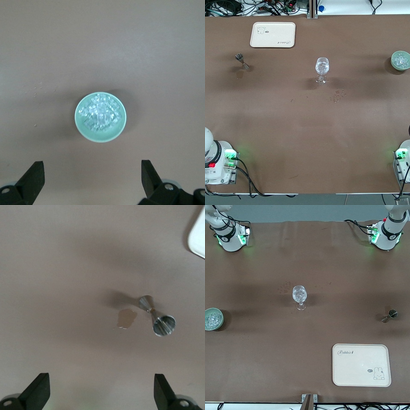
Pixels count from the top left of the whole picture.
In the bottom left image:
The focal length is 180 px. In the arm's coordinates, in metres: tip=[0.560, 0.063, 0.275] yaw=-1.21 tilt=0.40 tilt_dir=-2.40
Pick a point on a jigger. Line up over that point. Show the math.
Jigger: at (163, 325)
Where the gripper would land: (88, 290)
Gap right in the picture ~ 0.145 m
Gap up in the picture ~ -0.048 m
Picture right, in the arm's axes = (cos(yaw), sin(yaw)) = (cos(-1.21), sin(-1.21)) = (0.353, -0.936)
Picture up, in the arm's axes = (-sin(yaw), cos(yaw)) = (0.936, 0.353)
Move = gap right * picture right + gap up * picture up = 0.145 * (0.353, -0.936) + (-0.048) * (0.936, 0.353) = (0.006, -0.153) m
New position = tip + move = (0.560, 0.063) + (0.006, -0.153) = (0.566, -0.090) m
Length of the move = sqrt(0.006**2 + (-0.153)**2) = 0.153 m
Already lined up (within 0.02 m)? 0.153 >= 0.02, so no
